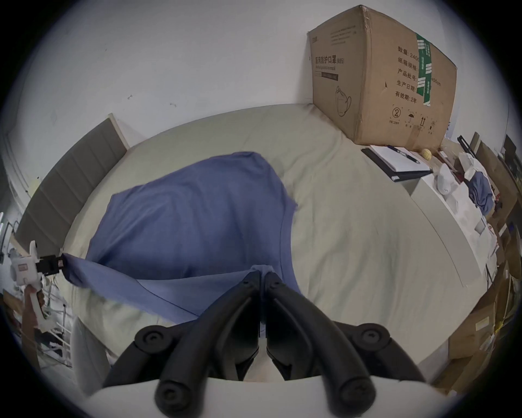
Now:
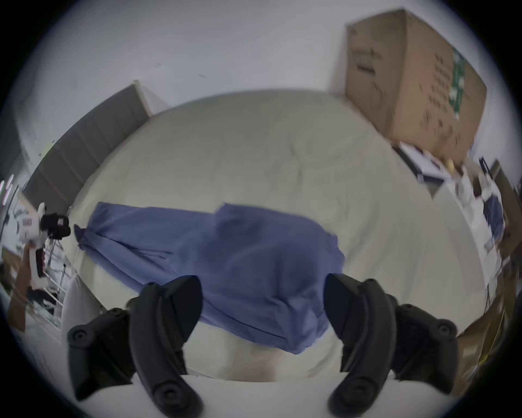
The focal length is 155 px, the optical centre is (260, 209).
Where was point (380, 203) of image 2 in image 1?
[351, 218]
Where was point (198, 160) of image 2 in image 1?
[168, 198]
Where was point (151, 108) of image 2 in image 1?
[128, 142]
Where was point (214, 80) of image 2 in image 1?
[185, 107]
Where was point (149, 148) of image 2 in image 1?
[126, 186]
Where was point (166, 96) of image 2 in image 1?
[141, 127]
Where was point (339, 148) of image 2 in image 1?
[305, 165]
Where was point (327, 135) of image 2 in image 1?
[292, 153]
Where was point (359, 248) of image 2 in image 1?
[329, 272]
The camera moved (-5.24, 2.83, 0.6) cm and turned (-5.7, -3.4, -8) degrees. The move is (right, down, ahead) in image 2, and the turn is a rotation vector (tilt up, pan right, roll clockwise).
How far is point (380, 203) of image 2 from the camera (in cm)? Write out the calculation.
Same point in image 1: (351, 218)
Lens distortion: too large to triangulate
Depth by eye ≈ 25.0 cm
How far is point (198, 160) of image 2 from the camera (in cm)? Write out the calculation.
Same point in image 1: (168, 198)
Lens distortion: too large to triangulate
Depth by eye ≈ 36.6 cm
